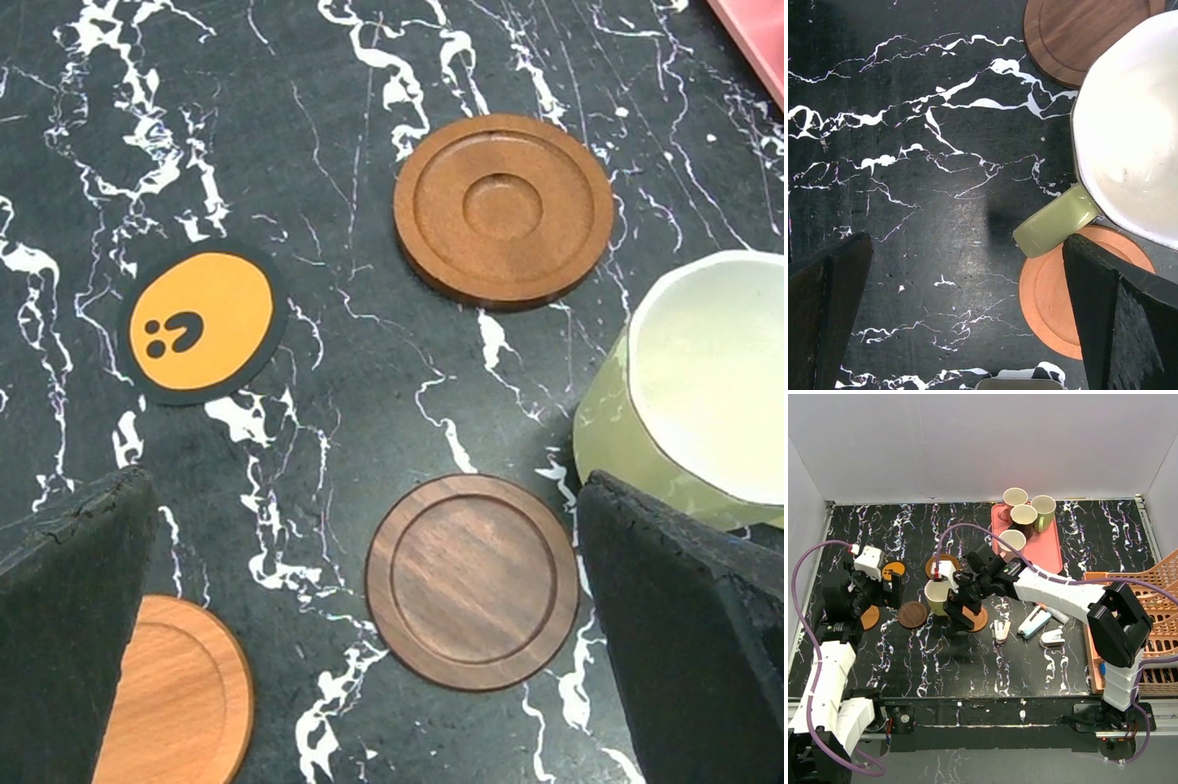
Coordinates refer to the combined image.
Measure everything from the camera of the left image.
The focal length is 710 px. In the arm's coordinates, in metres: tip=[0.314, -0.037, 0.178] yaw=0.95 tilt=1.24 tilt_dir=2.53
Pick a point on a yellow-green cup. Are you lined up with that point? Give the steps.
Yellow-green cup: pixel (749, 405)
Where the gripper would land if lowered vertically: (375, 573)
Error right in the image ≈ 0.113 m
Error up in the image ≈ 0.036 m
Image right, in the arm's axes = (cos(yaw), sin(yaw)) = (cos(0.95), sin(0.95)) = (0.582, 0.813)
Image up, in the arm's axes = (-sin(yaw), cos(yaw)) = (-0.813, 0.582)
Move = error right × image right + error up × image up = 0.113 × (0.582, 0.813) + 0.036 × (-0.813, 0.582) = (0.036, 0.113) m
Target = tip + move = (0.314, -0.037) + (0.036, 0.113) = (0.350, 0.076) m
Distance to move = √(0.036² + 0.113²) = 0.119 m
Lined up (within 0.02 m)? 0.119 ≥ 0.02, so no
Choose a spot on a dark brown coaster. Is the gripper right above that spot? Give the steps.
Dark brown coaster: pixel (473, 580)
Where the gripper would land if lowered vertically: (375, 573)
Error right in the image ≈ 0.042 m
Error up in the image ≈ -0.003 m
Image right, in the arm's axes = (cos(yaw), sin(yaw)) = (cos(0.95), sin(0.95)) = (0.582, 0.813)
Image up, in the arm's axes = (-sin(yaw), cos(yaw)) = (-0.813, 0.582)
Move = error right × image right + error up × image up = 0.042 × (0.582, 0.813) + (-0.003) × (-0.813, 0.582) = (0.027, 0.032) m
Target = tip + move = (0.314, -0.037) + (0.027, 0.032) = (0.341, -0.005) m
Distance to move = √(0.027² + 0.032²) = 0.042 m
Lined up (within 0.02 m)? 0.042 ≥ 0.02, so no
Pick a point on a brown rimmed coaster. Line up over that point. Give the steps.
Brown rimmed coaster: pixel (503, 209)
Where the gripper would land if lowered vertically: (375, 573)
Error right in the image ≈ 0.065 m
Error up in the image ≈ 0.181 m
Image right, in the arm's axes = (cos(yaw), sin(yaw)) = (cos(0.95), sin(0.95)) = (0.582, 0.813)
Image up, in the arm's axes = (-sin(yaw), cos(yaw)) = (-0.813, 0.582)
Move = error right × image right + error up × image up = 0.065 × (0.582, 0.813) + 0.181 × (-0.813, 0.582) = (-0.109, 0.158) m
Target = tip + move = (0.314, -0.037) + (-0.109, 0.158) = (0.205, 0.121) m
Distance to move = √((-0.109)² + 0.158²) = 0.192 m
Lined up to begin with (within 0.02 m)? 0.192 ≥ 0.02, so no
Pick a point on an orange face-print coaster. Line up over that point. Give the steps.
Orange face-print coaster: pixel (205, 324)
Where the gripper would land if lowered vertically: (375, 573)
Error right in the image ≈ -0.083 m
Error up in the image ≈ 0.119 m
Image right, in the arm's axes = (cos(yaw), sin(yaw)) = (cos(0.95), sin(0.95)) = (0.582, 0.813)
Image up, in the arm's axes = (-sin(yaw), cos(yaw)) = (-0.813, 0.582)
Move = error right × image right + error up × image up = -0.083 × (0.582, 0.813) + 0.119 × (-0.813, 0.582) = (-0.145, 0.002) m
Target = tip + move = (0.314, -0.037) + (-0.145, 0.002) = (0.169, -0.035) m
Distance to move = √((-0.145)² + 0.002²) = 0.145 m
Lined up to begin with (within 0.02 m)? 0.145 ≥ 0.02, so no
